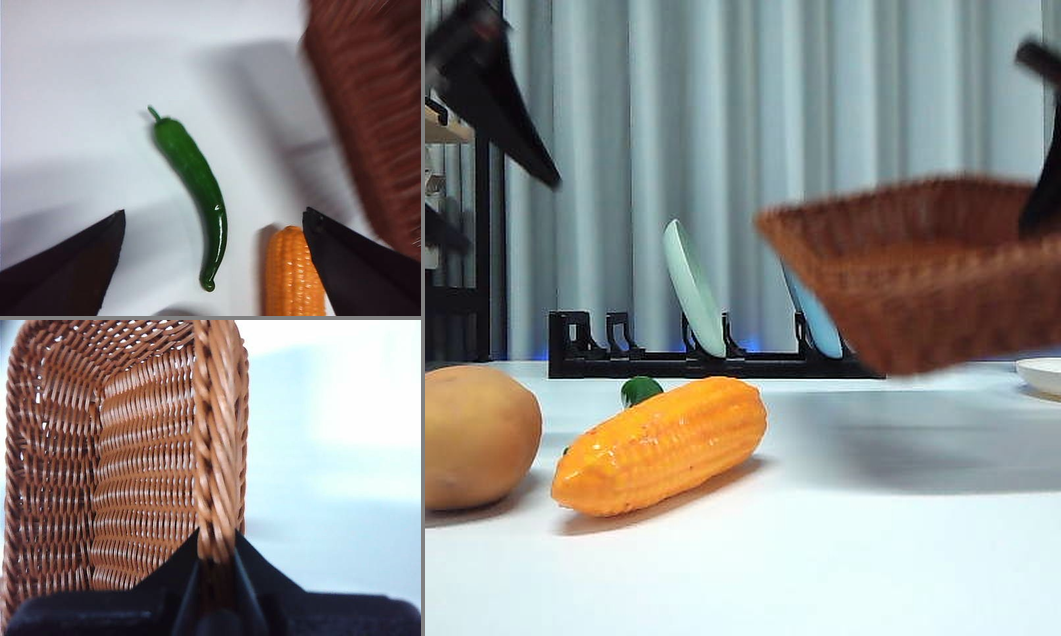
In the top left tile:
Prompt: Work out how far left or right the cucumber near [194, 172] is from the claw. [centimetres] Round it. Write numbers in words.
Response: Two centimetres to the left

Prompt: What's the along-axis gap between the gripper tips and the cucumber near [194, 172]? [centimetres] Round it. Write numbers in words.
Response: Fifteen centimetres

